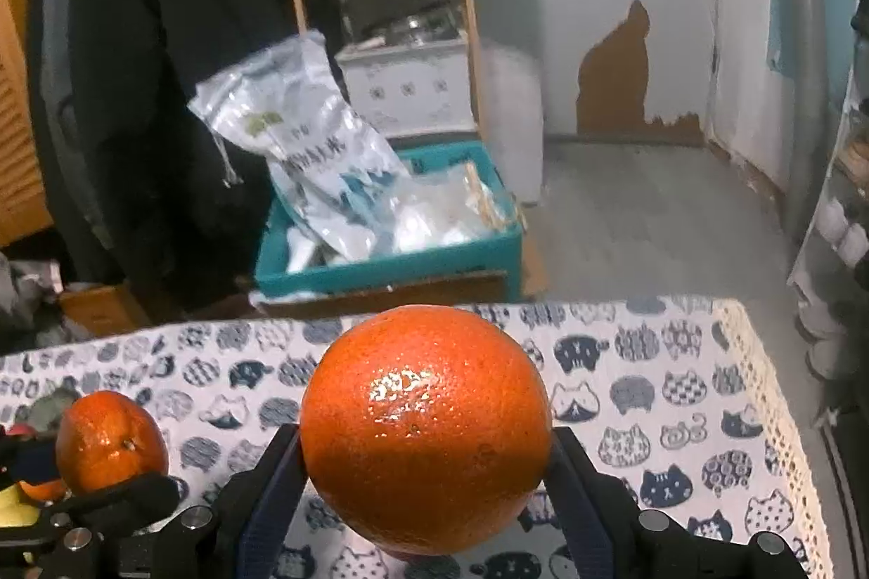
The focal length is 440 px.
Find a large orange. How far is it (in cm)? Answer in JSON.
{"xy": [425, 422], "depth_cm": 9.0}
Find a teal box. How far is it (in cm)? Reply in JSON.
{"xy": [499, 251], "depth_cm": 53.0}
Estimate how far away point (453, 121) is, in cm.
69.3
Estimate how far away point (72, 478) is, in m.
0.109
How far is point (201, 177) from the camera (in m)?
0.612
